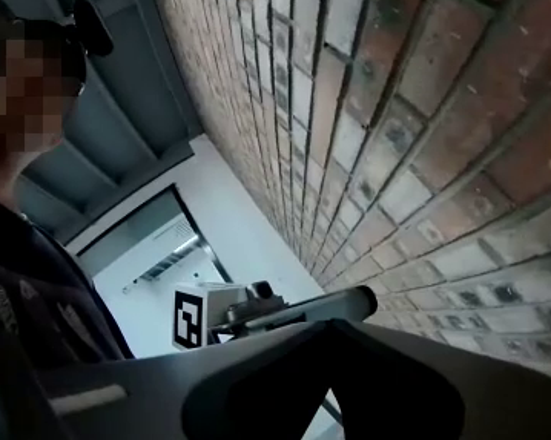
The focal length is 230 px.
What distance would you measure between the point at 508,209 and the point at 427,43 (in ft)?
0.564

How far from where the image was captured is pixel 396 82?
0.189 meters

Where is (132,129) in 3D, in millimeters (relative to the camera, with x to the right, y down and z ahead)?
(-1196, -710, 1770)

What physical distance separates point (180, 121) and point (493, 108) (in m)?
2.345

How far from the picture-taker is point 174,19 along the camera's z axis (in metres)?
0.873

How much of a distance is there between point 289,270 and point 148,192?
1.586m

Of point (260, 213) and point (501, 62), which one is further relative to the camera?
point (260, 213)

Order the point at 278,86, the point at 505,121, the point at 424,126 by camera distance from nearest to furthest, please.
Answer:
the point at 505,121 → the point at 424,126 → the point at 278,86

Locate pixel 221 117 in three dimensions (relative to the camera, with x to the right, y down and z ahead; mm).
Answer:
(-273, -488, 1082)

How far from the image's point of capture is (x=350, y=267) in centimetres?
69.6

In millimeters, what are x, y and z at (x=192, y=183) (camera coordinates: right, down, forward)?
(-776, -334, 2172)

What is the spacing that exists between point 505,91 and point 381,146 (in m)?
0.169

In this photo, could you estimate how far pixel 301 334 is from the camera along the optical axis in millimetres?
97

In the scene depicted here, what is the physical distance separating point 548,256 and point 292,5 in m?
0.427

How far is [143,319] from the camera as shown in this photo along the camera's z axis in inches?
104.21

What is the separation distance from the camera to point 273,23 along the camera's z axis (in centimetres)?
30.5

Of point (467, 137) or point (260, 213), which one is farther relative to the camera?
point (260, 213)

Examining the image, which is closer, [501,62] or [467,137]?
[501,62]

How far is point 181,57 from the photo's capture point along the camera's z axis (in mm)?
1173

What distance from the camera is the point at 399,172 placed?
0.264 m

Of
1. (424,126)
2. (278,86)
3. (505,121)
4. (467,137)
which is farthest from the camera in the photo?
(278,86)

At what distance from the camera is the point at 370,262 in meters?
0.532

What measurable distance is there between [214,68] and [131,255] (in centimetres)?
236.2
